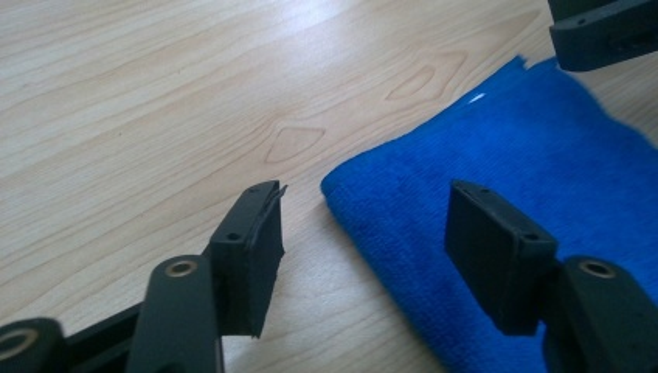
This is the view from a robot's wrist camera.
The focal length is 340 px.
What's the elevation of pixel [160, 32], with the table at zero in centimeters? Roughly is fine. 0 centimeters
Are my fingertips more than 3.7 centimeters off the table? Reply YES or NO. NO
